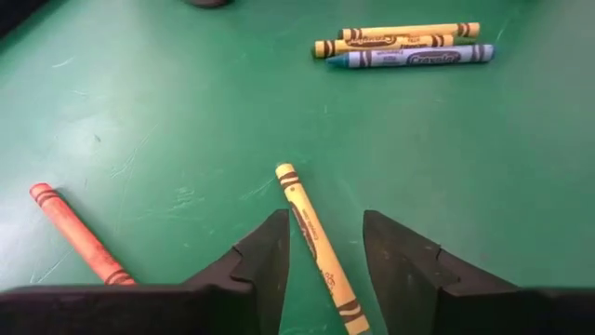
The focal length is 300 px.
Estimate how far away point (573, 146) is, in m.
0.143
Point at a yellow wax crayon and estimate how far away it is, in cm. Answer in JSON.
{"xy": [329, 47], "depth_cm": 17.1}
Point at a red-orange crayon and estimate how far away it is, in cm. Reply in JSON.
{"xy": [87, 246], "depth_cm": 13.6}
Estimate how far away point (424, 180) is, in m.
0.141
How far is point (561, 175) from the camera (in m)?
0.137
